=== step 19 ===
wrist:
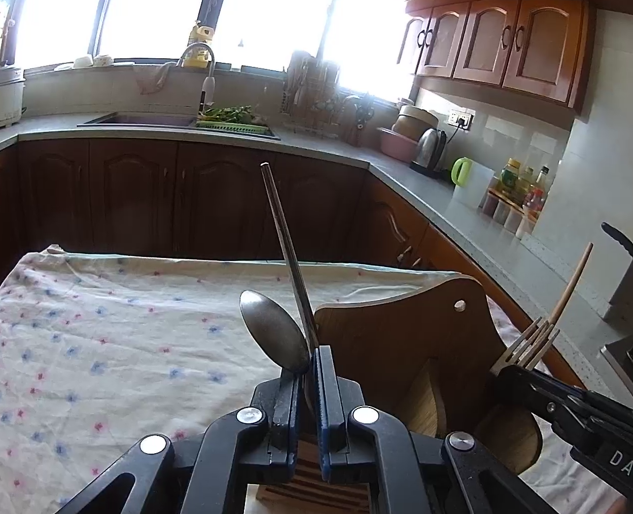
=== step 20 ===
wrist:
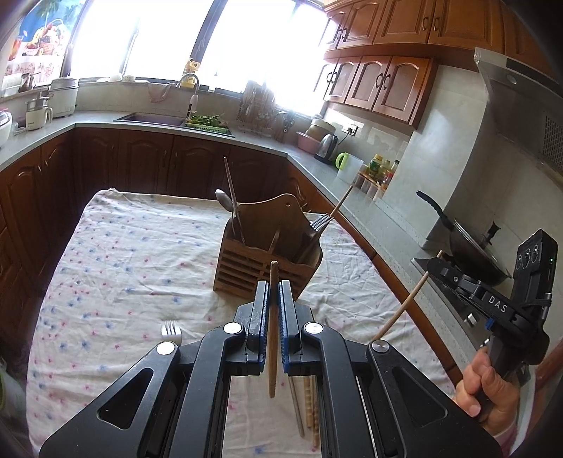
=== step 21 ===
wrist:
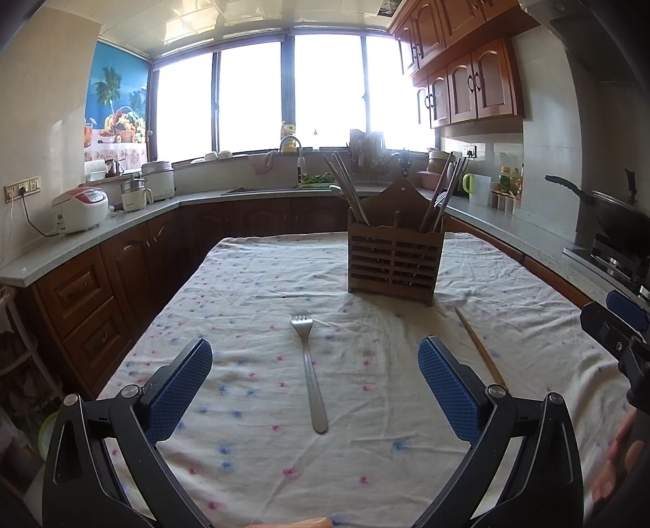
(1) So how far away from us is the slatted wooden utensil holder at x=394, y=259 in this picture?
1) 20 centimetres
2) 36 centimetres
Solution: 2
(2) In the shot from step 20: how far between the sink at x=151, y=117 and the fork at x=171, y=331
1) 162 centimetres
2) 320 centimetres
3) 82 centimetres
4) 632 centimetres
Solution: 1
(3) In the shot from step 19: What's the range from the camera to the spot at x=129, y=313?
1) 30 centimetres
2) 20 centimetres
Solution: 1
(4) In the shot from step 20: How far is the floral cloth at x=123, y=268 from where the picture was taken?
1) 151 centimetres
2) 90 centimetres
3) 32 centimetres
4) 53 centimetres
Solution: 3
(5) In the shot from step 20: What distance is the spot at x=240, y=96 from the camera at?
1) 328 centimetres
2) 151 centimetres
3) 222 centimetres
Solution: 2
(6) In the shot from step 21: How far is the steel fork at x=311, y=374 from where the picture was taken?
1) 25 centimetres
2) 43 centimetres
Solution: 1
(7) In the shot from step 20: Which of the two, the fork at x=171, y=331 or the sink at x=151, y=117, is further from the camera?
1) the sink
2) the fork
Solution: 1
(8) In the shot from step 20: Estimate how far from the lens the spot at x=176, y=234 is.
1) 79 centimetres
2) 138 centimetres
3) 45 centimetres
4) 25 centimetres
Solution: 3
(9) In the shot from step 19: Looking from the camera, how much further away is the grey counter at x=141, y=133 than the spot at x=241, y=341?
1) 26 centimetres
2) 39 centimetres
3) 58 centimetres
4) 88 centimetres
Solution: 3
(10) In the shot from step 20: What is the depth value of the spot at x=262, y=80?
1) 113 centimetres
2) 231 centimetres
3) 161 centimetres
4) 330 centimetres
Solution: 3
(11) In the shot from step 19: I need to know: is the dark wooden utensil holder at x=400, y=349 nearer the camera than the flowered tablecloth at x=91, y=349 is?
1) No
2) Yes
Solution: 2
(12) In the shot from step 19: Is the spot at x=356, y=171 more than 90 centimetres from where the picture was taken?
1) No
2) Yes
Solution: 2
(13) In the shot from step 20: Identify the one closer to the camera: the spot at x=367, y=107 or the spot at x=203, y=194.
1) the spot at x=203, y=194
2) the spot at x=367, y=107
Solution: 2
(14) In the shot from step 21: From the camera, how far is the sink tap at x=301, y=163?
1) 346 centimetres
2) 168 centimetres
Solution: 2
